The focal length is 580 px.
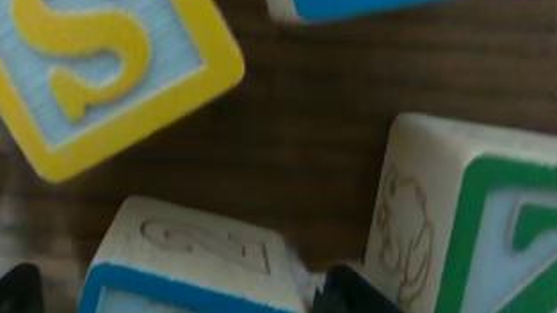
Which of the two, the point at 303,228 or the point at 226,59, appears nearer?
the point at 226,59

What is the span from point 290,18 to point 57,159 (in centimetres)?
3.5

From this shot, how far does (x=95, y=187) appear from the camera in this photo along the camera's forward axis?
0.336 ft

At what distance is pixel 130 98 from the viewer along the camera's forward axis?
69 mm

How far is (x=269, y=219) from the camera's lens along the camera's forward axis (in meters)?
0.107

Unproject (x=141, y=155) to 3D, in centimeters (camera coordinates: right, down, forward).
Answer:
(-2.5, 0.0, 10.2)

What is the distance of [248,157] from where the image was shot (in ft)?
0.342

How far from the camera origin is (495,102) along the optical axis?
107mm

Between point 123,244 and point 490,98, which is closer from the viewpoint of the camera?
point 123,244

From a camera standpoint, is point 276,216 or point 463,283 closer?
point 463,283

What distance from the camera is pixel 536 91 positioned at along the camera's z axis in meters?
0.107

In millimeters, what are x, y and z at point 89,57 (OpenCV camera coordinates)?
(-23, -12, 68)

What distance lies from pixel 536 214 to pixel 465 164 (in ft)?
0.034

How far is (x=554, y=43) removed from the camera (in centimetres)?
10.6

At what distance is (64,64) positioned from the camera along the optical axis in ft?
0.221

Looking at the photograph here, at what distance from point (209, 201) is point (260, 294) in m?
0.030

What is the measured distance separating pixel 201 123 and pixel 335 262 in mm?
35

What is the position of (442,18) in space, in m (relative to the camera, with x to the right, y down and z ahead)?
(0.027, -0.024, 0.103)

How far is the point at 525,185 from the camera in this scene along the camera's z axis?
7.8 cm

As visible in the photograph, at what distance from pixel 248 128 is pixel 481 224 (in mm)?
41

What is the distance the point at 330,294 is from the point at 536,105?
51 mm
